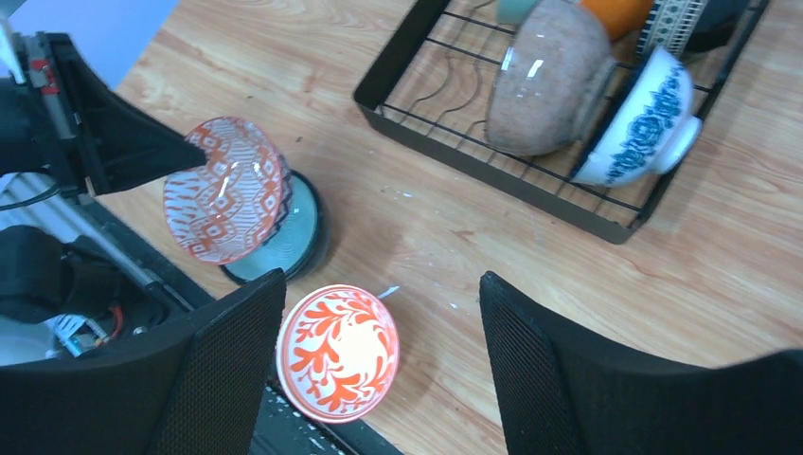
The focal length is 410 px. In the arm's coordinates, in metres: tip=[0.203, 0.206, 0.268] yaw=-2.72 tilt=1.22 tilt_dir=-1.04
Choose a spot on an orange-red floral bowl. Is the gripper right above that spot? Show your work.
Orange-red floral bowl: at (337, 352)
Where the gripper would land: (471, 333)
Error right in the picture: about -0.128 m
Error up in the picture: about -0.016 m
Picture right, in the arm's axes = (cos(yaw), sin(yaw)) = (cos(-2.72), sin(-2.72)) = (-0.912, -0.409)
Picture up, in the arm's axes = (-sin(yaw), cos(yaw)) = (0.409, -0.912)
Move = error right * picture right + error up * picture up = -0.128 * (-0.912, -0.409) + (-0.016) * (0.409, -0.912) = (0.110, 0.067) m
Goal = tip + move = (0.203, 0.206) + (0.110, 0.067) = (0.313, 0.273) m
Length of the move = sqrt(0.110^2 + 0.067^2) = 0.129 m
Lined up (within 0.02 m)? 0.129 >= 0.02, so no
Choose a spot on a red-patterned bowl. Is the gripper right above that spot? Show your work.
Red-patterned bowl: at (226, 201)
Where the gripper would land: (471, 333)
Error right in the picture: about -0.172 m
Error up in the picture: about 0.095 m
Picture right, in the arm's axes = (cos(yaw), sin(yaw)) = (cos(-2.72), sin(-2.72)) = (-0.912, -0.409)
Picture up, in the arm's axes = (-sin(yaw), cos(yaw)) = (0.409, -0.912)
Move = error right * picture right + error up * picture up = -0.172 * (-0.912, -0.409) + 0.095 * (0.409, -0.912) = (0.196, -0.016) m
Goal = tip + move = (0.203, 0.206) + (0.196, -0.016) = (0.399, 0.190) m
Length of the move = sqrt(0.196^2 + (-0.016)^2) = 0.197 m
Lined up (within 0.02 m)? 0.197 >= 0.02, so no
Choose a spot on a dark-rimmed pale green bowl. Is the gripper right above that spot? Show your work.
Dark-rimmed pale green bowl: at (288, 242)
Where the gripper would land: (471, 333)
Error right in the picture: about -0.163 m
Error up in the picture: about 0.084 m
Picture right, in the arm's axes = (cos(yaw), sin(yaw)) = (cos(-2.72), sin(-2.72)) = (-0.912, -0.409)
Picture up, in the arm's axes = (-sin(yaw), cos(yaw)) = (0.409, -0.912)
Move = error right * picture right + error up * picture up = -0.163 * (-0.912, -0.409) + 0.084 * (0.409, -0.912) = (0.183, -0.010) m
Goal = tip + move = (0.203, 0.206) + (0.183, -0.010) = (0.386, 0.196) m
Length of the move = sqrt(0.183^2 + (-0.010)^2) = 0.183 m
Lined up (within 0.02 m)? 0.183 >= 0.02, so no
